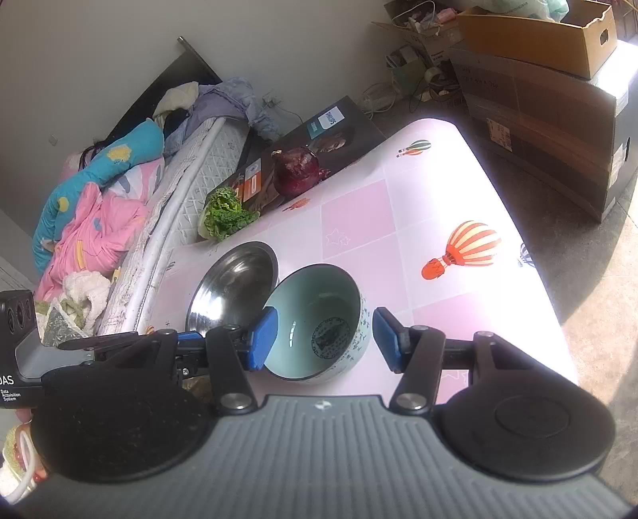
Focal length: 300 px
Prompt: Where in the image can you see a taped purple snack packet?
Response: Not found.

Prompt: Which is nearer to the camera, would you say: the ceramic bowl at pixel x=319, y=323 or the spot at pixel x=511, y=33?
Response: The ceramic bowl at pixel x=319, y=323.

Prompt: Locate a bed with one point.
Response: x=120, y=191

